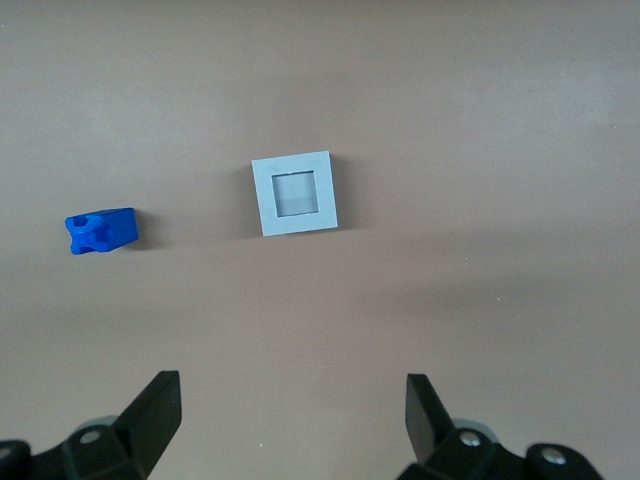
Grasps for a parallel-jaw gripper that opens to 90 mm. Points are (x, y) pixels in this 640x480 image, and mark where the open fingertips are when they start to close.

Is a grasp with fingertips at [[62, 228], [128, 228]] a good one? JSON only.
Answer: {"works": true}

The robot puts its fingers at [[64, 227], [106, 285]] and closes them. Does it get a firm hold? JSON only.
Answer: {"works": false, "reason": "slips"}

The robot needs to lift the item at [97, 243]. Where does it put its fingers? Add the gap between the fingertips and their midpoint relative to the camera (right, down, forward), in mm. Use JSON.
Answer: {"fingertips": [[92, 199], [99, 264]], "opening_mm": 82, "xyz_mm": [-285, -10, 478]}

